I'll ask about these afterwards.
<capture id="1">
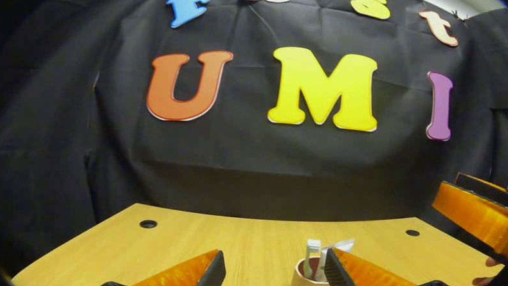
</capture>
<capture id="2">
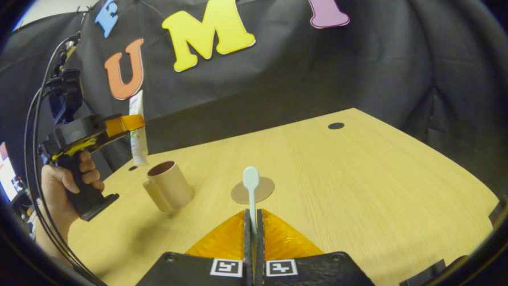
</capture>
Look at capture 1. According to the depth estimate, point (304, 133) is 584 mm from the camera.
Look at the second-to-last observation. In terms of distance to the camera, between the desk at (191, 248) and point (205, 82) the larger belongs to point (205, 82).
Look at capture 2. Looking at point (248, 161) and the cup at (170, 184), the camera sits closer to the cup at (170, 184).
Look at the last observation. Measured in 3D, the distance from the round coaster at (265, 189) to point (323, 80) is 467 mm.
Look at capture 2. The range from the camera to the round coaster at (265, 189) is 333 mm.
